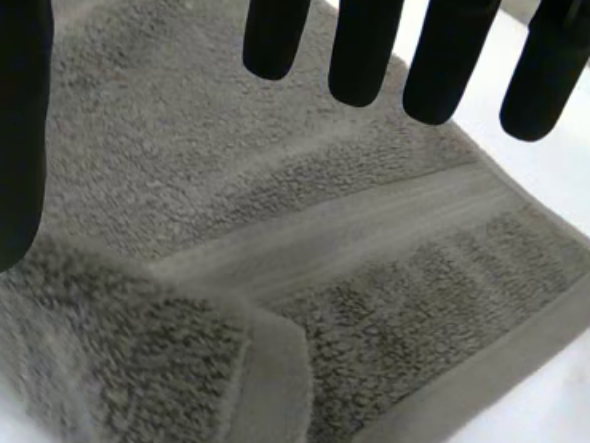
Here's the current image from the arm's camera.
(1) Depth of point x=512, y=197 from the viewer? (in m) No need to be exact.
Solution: 0.33
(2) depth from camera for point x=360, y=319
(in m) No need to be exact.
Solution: 0.23
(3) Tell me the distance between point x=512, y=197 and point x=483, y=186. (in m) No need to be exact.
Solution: 0.02
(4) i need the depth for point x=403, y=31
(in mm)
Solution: 465
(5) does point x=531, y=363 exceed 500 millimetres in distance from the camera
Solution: no
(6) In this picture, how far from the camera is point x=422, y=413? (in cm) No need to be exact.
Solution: 22
